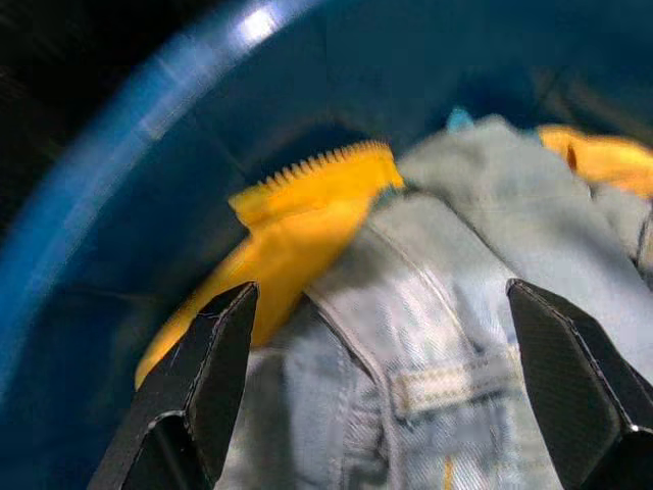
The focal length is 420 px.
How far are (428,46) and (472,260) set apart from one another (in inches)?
3.00

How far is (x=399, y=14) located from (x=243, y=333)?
9.5 cm

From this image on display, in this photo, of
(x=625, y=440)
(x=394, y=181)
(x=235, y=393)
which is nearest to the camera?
(x=625, y=440)

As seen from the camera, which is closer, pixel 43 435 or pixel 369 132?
pixel 43 435

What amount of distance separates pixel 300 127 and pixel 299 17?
0.036 metres

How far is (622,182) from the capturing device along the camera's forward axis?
6.32 inches

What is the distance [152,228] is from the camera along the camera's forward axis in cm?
10.9

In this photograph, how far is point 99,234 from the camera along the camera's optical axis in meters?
0.094

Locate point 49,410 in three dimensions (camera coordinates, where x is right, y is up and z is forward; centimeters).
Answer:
(-6.7, -3.9, 9.7)

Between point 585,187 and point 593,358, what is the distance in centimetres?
10.4

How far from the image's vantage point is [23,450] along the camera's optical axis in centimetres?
9.2

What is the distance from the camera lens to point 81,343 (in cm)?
10.3

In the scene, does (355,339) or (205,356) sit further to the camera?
(355,339)

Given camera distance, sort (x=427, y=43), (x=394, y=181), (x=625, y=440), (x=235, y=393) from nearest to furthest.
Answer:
(x=625, y=440)
(x=235, y=393)
(x=427, y=43)
(x=394, y=181)

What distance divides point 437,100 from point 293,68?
0.210 feet

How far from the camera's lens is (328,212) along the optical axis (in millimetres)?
150

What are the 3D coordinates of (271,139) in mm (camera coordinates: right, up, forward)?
(-18, 33, 126)

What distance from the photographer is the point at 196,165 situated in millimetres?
110

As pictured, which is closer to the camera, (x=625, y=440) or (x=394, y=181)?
(x=625, y=440)

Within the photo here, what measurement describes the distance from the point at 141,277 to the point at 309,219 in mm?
59

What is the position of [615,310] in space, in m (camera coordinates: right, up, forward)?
(0.102, -0.023, 0.146)

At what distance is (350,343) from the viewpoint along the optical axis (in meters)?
0.139

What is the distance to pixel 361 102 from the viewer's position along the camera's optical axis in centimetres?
13.6
